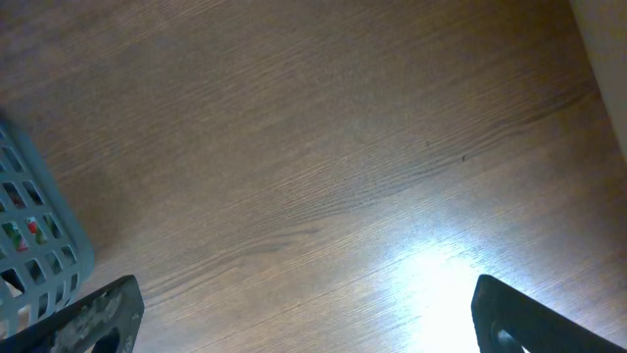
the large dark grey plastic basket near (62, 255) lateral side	Left
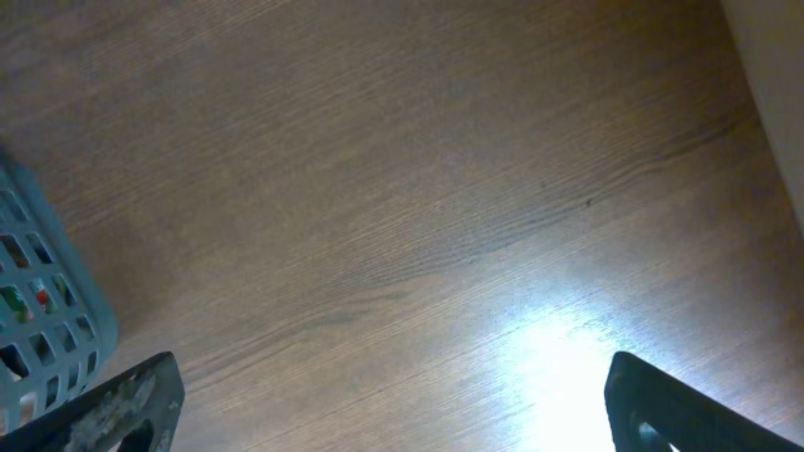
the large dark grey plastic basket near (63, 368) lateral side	Left
